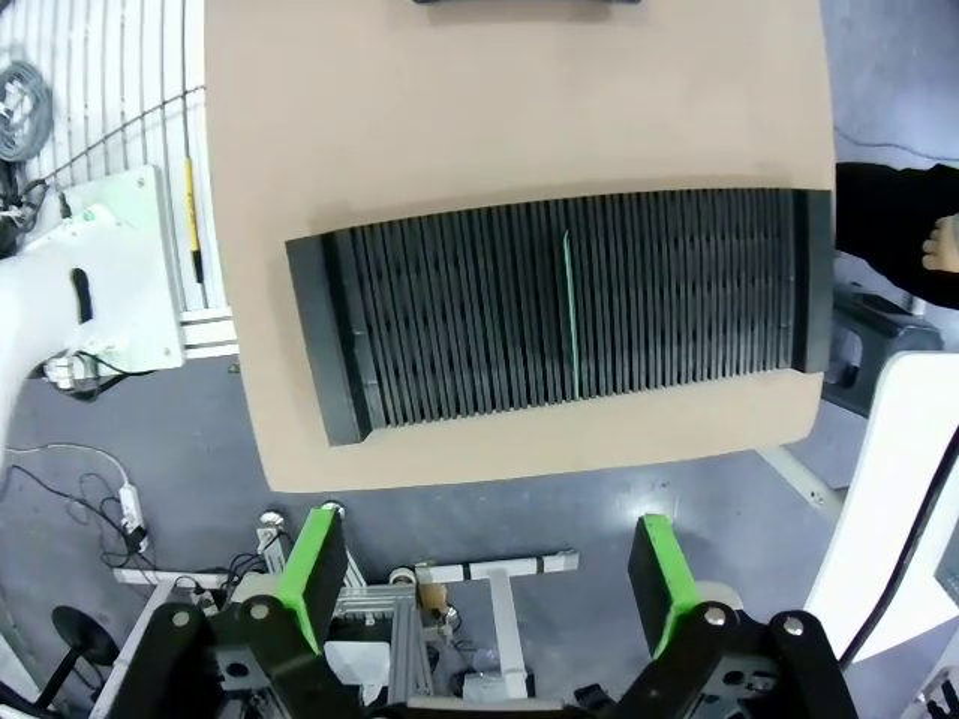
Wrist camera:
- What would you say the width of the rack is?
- 17.8 centimetres.
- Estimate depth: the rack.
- 44.3 centimetres.
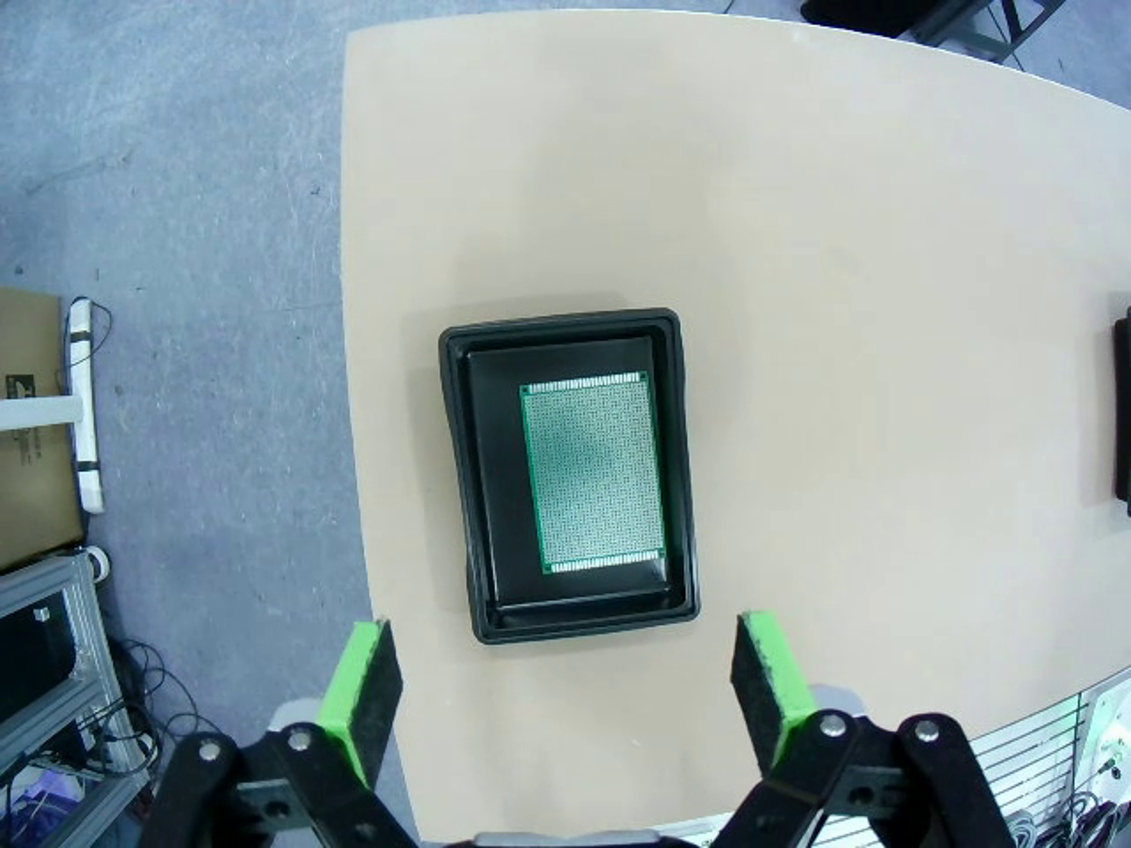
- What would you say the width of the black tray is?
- 13.3 centimetres.
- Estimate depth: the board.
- 39.4 centimetres.
